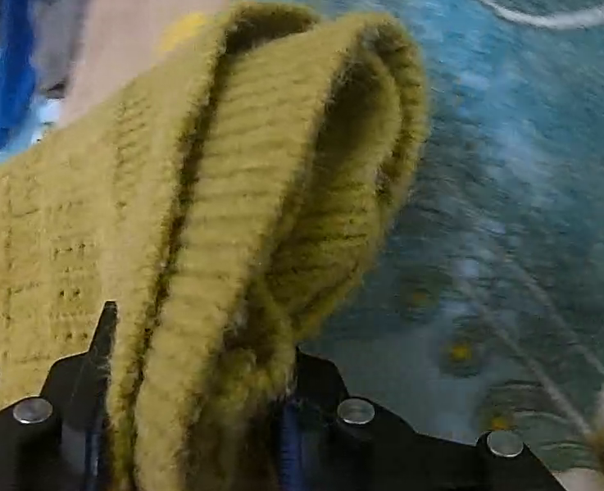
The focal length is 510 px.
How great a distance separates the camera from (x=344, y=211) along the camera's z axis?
104 millimetres

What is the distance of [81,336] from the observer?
124 millimetres

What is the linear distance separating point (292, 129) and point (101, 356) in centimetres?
5.6

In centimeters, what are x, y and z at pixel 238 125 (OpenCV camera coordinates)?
(-1.2, -2.3, 9.2)

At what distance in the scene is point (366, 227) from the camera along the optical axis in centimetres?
10.5

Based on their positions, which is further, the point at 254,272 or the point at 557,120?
the point at 557,120

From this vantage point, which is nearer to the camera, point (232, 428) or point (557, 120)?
point (232, 428)

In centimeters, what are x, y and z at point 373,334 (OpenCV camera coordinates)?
(2.6, 3.2, 17.9)

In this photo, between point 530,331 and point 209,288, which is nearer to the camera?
point 209,288

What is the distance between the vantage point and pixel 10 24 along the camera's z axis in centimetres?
31.7

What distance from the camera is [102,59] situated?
0.835 feet

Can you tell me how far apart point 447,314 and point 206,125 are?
0.351 ft

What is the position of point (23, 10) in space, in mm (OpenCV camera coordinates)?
(-208, -179, 311)

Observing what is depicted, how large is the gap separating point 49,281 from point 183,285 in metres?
0.067

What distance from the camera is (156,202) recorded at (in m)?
0.092

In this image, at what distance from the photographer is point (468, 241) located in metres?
0.158

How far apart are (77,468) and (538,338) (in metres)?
0.133

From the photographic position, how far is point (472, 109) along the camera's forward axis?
155 millimetres

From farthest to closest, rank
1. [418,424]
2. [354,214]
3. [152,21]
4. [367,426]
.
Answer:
[152,21] → [418,424] → [354,214] → [367,426]

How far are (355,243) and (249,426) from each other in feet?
0.139

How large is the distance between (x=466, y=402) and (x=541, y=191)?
0.071 m

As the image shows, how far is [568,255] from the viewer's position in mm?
139

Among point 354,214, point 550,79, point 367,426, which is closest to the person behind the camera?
point 367,426
